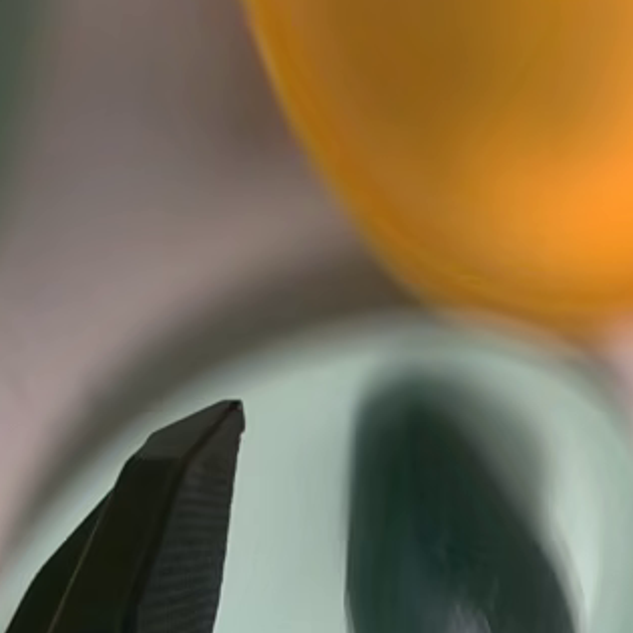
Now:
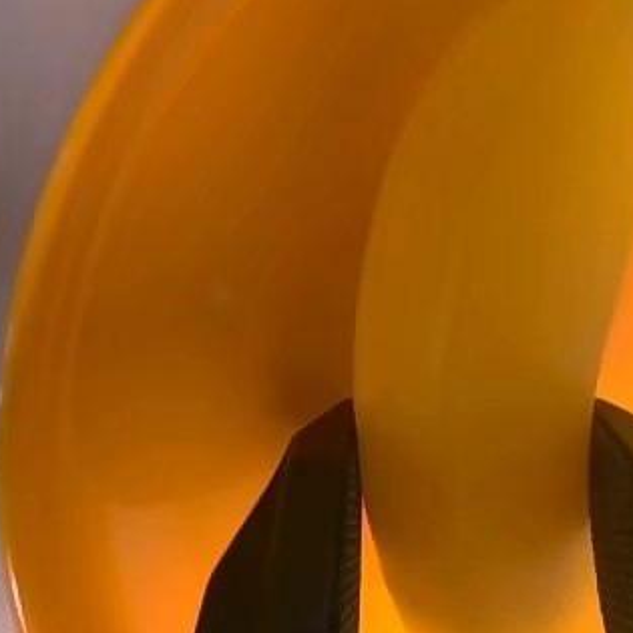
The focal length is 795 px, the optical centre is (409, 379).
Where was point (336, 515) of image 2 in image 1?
on the gripper
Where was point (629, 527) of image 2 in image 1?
on the gripper
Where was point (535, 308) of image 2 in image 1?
out of view
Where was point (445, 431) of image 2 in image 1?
out of view
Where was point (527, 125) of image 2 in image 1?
out of view
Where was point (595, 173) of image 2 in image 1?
out of view
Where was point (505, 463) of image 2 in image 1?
out of view
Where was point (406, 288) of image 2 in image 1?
out of view
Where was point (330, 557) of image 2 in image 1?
on the gripper
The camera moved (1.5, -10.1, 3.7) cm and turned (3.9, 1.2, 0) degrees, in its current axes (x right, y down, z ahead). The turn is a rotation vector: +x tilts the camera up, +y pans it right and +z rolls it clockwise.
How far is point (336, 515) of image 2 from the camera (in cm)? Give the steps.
In image 1: it moves with the camera, so can't triangulate
Depth by eye ≈ 9.4 cm
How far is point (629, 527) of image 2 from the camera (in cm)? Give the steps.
In image 1: it moves with the camera, so can't triangulate
Depth by eye ≈ 10.0 cm
